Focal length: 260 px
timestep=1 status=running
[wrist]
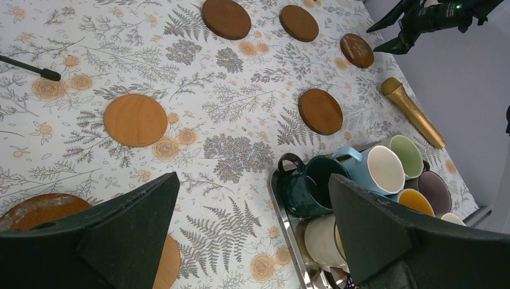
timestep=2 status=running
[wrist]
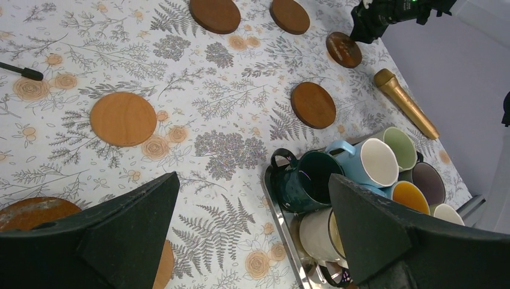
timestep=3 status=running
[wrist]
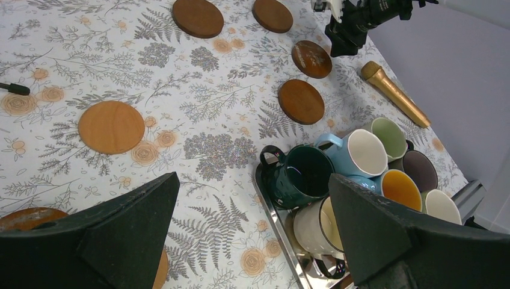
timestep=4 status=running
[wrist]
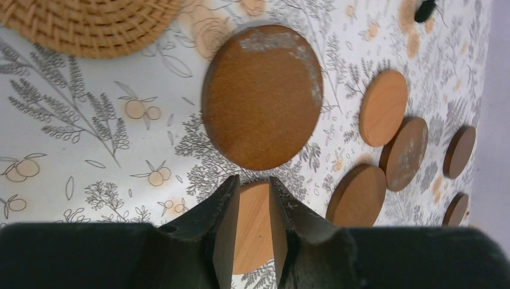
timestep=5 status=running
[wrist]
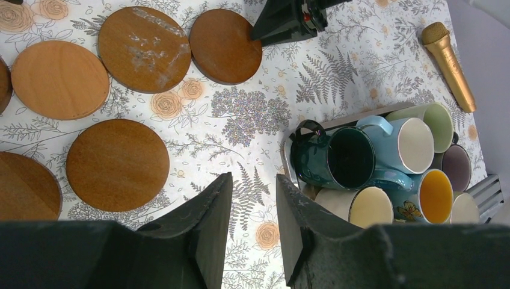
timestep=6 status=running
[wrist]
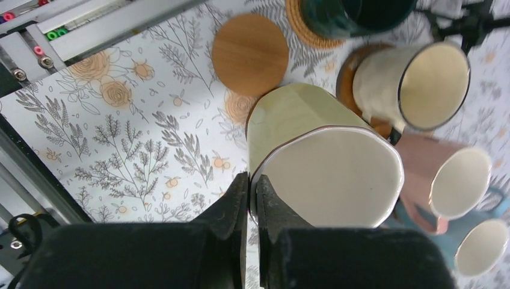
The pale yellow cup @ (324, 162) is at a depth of 0.181 m.
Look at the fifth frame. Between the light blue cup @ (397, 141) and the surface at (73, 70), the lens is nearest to the surface at (73, 70).
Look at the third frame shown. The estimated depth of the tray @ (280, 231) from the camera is 0.423 m.
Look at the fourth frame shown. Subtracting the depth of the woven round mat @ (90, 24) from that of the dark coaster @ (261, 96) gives 0.064 m.
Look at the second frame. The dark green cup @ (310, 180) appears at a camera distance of 0.465 m.
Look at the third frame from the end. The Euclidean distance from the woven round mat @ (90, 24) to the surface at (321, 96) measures 0.171 m.
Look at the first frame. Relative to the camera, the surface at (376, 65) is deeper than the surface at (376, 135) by 0.113 m.
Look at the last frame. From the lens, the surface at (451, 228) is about 0.308 m away.
